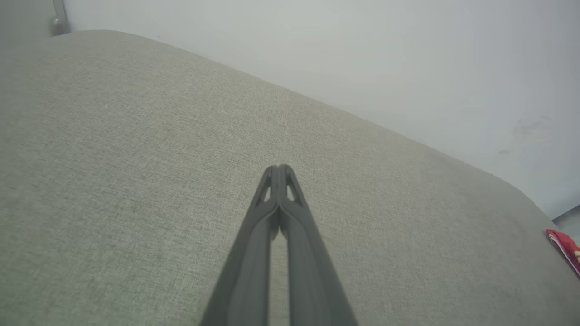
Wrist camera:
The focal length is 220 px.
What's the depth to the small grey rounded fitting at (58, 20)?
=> roughly 58.0cm
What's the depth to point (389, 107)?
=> roughly 65.8cm
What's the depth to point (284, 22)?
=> roughly 54.8cm
